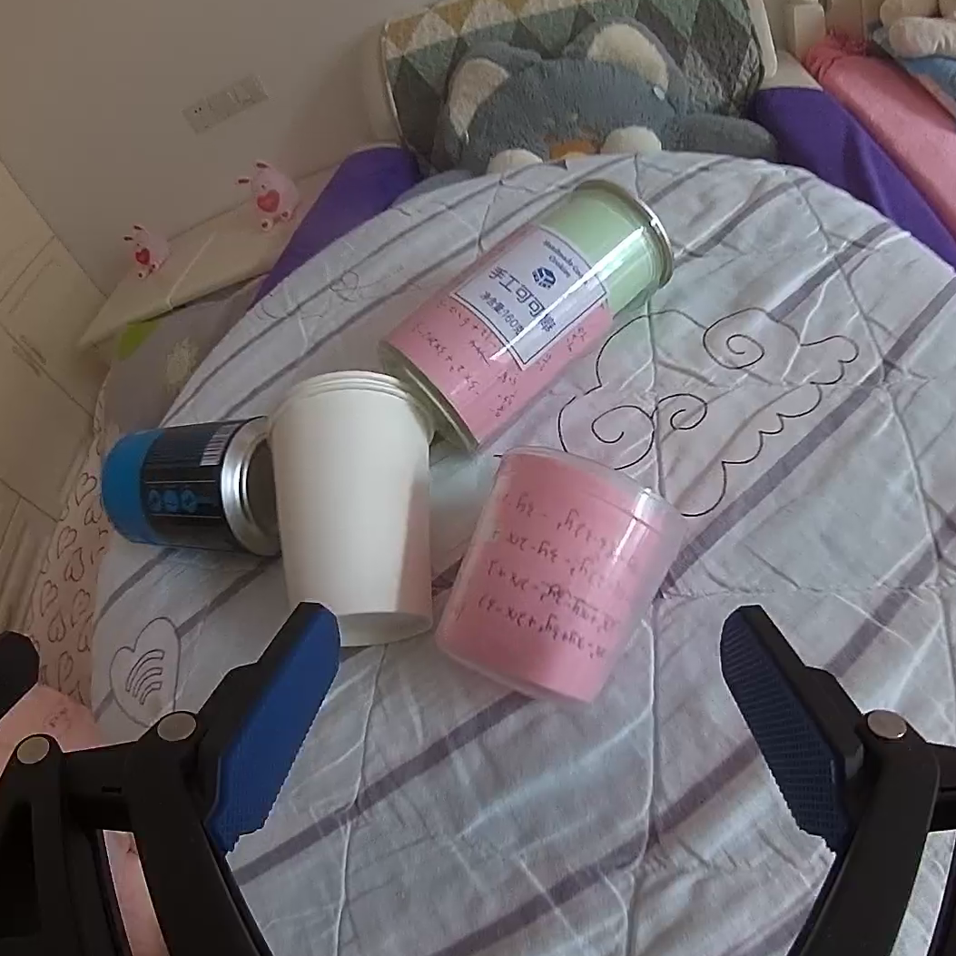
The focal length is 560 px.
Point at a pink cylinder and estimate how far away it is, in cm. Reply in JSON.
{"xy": [570, 554], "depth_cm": 15.6}
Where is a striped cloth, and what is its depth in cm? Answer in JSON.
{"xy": [464, 849], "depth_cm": 15.8}
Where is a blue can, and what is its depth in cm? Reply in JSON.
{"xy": [182, 484], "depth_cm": 21.5}
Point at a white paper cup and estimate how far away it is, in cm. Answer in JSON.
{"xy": [348, 438], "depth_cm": 19.7}
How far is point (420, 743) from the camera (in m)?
0.185
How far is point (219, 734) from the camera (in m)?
0.068
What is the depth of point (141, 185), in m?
1.194
